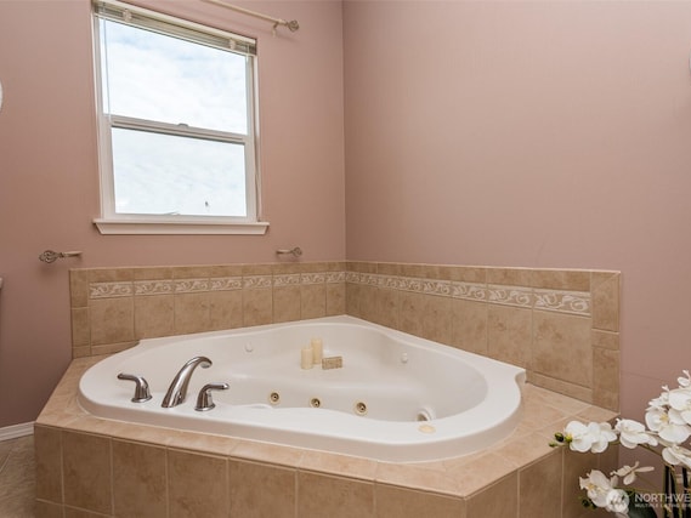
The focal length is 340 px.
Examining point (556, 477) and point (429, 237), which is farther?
point (429, 237)

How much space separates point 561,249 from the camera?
1284 mm

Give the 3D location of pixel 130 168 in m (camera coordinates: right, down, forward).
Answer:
(-1.17, -0.50, 1.78)

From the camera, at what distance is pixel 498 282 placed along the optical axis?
1.48 m

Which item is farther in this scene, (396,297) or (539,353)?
(396,297)

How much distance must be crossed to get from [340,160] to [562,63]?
140 cm

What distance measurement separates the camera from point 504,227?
4.79 feet

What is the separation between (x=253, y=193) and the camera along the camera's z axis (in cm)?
211

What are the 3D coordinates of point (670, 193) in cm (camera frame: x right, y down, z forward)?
(94, -19, 103)

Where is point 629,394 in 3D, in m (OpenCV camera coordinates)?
(0.90, 0.43, 1.13)

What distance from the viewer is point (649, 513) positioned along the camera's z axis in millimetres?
877

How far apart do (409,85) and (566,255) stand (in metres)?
1.18

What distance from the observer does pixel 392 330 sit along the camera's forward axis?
200cm

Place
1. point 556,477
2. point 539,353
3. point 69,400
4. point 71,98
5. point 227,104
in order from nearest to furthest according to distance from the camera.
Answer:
point 556,477 < point 69,400 < point 539,353 < point 71,98 < point 227,104

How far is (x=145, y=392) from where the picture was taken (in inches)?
43.5

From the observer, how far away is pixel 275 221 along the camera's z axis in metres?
2.15

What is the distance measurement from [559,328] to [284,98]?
76.8 inches

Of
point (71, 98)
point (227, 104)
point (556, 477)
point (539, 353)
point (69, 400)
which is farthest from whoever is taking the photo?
point (227, 104)

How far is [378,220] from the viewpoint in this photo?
2.12 m

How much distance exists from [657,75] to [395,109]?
3.77ft

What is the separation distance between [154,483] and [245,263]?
4.26 feet

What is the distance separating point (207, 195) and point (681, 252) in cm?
208
